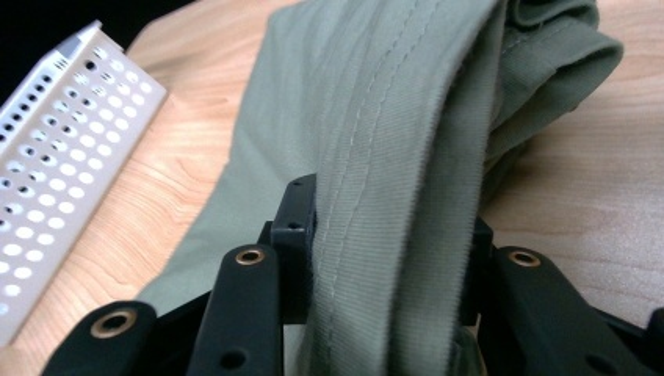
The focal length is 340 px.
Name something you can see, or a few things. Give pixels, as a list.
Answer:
- cloth [392, 157]

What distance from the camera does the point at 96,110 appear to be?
0.309 meters

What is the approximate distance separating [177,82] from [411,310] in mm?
381

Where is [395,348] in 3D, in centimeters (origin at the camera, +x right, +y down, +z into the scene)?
(1.2, 2.9, 6.2)

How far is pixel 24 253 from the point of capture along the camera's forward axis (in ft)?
0.918

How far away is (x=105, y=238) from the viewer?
0.281 m

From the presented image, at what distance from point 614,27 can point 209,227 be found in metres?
0.212

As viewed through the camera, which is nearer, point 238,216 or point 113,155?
point 238,216

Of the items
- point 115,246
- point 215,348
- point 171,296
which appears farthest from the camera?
point 115,246

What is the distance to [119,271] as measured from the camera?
241 mm

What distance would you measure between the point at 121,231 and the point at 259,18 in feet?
0.749

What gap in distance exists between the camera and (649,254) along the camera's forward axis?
9.0cm

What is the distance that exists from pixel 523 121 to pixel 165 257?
0.213 metres

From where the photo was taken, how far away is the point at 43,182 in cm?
28.3

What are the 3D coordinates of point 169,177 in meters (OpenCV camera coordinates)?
(-0.128, -0.008, 0.268)

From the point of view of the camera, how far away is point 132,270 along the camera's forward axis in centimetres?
23.4

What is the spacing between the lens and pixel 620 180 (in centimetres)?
10.1

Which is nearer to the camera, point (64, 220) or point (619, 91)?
point (619, 91)
